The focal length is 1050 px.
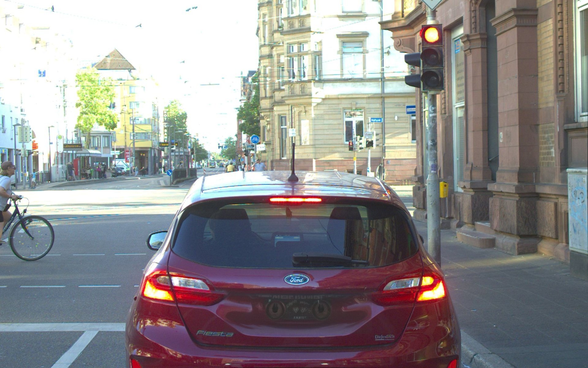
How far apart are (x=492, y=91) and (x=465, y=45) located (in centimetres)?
273

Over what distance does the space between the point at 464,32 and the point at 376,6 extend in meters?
43.6

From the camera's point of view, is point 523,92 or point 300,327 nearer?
point 300,327

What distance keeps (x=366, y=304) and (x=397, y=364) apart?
307mm

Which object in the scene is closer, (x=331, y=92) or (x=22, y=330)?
(x=22, y=330)

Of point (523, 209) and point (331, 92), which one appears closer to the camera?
point (523, 209)

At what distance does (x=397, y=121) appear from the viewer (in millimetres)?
63052

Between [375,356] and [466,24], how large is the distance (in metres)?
15.2

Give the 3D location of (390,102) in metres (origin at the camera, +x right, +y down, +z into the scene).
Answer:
(5.92, -4.66, 63.20)

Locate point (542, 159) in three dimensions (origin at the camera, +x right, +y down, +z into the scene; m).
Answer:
(3.62, -0.29, 15.19)

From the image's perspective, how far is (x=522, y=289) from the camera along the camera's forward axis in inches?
467

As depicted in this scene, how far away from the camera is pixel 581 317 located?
967 centimetres

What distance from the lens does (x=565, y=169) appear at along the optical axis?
47.3 ft

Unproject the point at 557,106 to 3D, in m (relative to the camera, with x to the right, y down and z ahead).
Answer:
(3.73, -1.03, 14.73)

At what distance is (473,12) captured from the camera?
60.5 feet

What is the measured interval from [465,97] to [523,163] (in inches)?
208

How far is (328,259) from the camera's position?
4.90 meters

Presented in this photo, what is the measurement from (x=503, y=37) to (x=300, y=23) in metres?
48.5

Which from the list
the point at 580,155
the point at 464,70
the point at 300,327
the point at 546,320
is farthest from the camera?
the point at 464,70

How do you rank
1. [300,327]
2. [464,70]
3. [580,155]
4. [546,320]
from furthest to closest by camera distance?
1. [464,70]
2. [580,155]
3. [546,320]
4. [300,327]

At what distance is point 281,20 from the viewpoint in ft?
237

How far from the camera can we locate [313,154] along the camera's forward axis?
6402 centimetres

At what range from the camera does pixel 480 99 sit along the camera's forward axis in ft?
59.7
